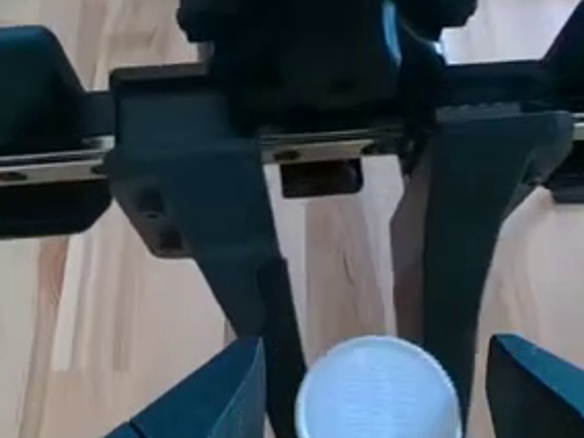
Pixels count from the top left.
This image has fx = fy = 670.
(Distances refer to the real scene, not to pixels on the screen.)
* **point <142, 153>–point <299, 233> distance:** 0.257m
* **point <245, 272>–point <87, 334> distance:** 0.243m
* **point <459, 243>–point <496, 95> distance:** 0.032m
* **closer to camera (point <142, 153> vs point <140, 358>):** point <142, 153>
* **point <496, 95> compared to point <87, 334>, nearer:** point <496, 95>
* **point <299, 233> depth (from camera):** 0.383m
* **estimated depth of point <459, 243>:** 0.138m
